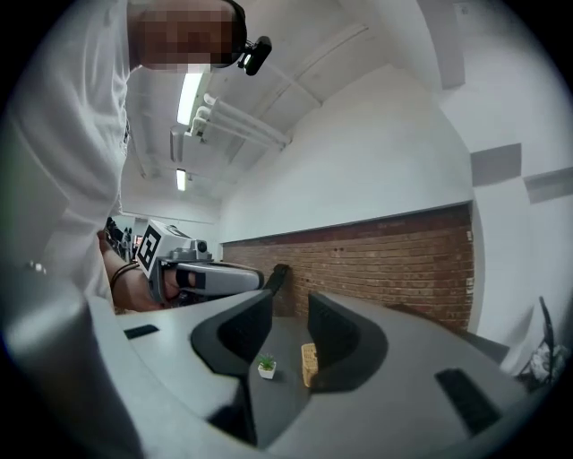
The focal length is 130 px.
Q: What depth does the camera see the grey table @ (x=286, y=345) at?
A: Approximately 1.7 ft.
Q: Which one is more distant from the lens: the spot at (x=370, y=110) or the spot at (x=269, y=188)?
A: the spot at (x=269, y=188)
Q: Under 1.5 ft from the camera, the spot at (x=369, y=279)? (Y/N)
A: N
Q: Say which is nearer to the lens: the spot at (x=212, y=241) or the spot at (x=369, y=265).
A: That's the spot at (x=369, y=265).
Q: For this image, is the spot at (x=278, y=214) less than 9 ft away from the camera? (Y/N)
A: Y
